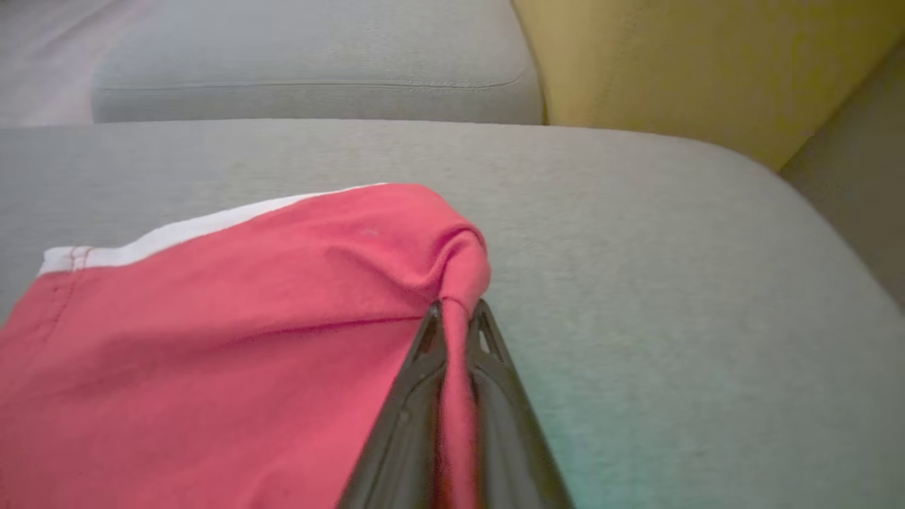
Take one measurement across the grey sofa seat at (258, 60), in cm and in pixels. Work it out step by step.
Real size ≈ 52.8 cm
Edges: (104, 60), (532, 61)
Size in pixels = √((532 - 104)² + (61 - 60)²) = 428 px
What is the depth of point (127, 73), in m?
0.381
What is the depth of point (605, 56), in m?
0.349
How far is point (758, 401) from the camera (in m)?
0.151
